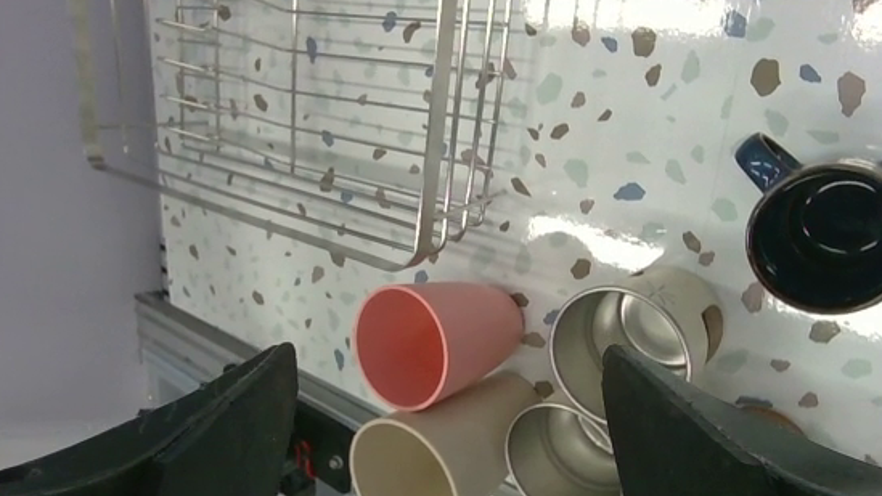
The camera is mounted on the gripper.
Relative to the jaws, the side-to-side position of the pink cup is 3.2 centimeters left.
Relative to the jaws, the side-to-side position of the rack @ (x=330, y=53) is 10.0 centimeters left.
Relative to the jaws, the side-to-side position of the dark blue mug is 19.4 centimeters right.
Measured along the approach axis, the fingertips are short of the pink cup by 15.1 centimeters.
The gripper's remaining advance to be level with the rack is 38.9 centimeters.
